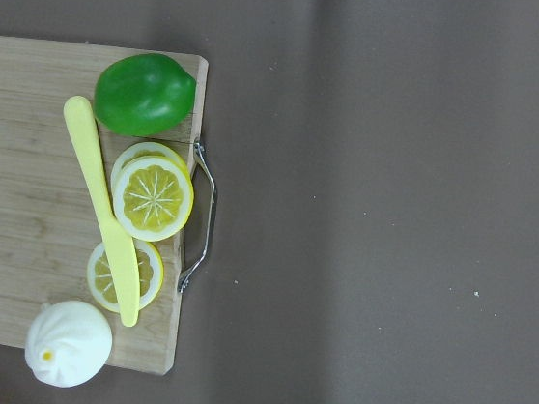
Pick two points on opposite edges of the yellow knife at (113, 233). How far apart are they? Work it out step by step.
Physical size ≈ 16.8 cm
Opposite edges: (75, 97), (137, 317)
Apparent size = √((137 - 75)² + (317 - 97)²) = 229 px
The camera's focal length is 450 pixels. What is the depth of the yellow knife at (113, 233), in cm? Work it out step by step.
Depth = focal length × physical size / apparent size = 450 × 16.8 / 229 = 33.0 cm
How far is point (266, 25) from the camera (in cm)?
33.7
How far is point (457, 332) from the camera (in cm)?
32.3
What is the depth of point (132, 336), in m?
0.334
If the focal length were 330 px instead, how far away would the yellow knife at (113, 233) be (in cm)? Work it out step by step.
Depth = focal length × physical size / apparent size = 330 × 16.8 / 229 = 24.2 cm
